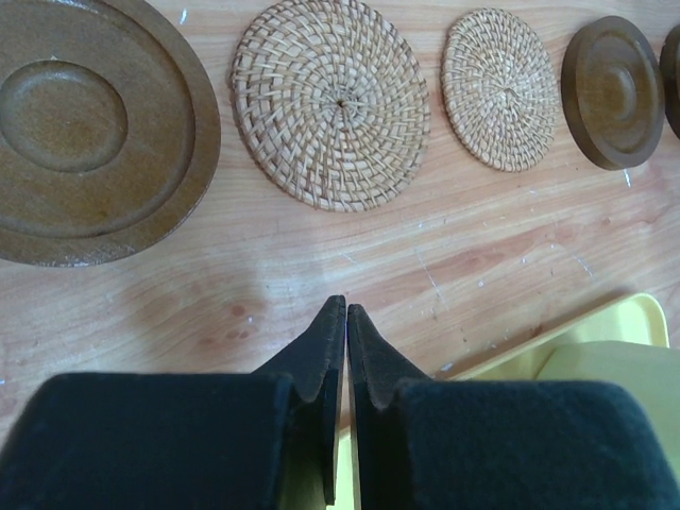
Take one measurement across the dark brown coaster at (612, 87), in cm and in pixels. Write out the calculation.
Actual size: about 10.5 cm
Edges: (596, 21), (628, 166)
Size in the image = sqrt((628 - 596)^2 + (166 - 21)^2) = 148 px
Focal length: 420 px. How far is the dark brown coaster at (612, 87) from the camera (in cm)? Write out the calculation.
Distance from the camera = focal length * actual size / size in the image = 420 * 10.5 / 148 = 29.8 cm
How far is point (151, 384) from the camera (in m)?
0.034
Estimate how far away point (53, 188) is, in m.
0.148
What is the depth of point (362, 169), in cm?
20.9
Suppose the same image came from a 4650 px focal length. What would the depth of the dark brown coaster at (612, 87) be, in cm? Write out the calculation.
Distance from the camera = focal length * actual size / size in the image = 4650 * 10.5 / 148 = 329.9 cm
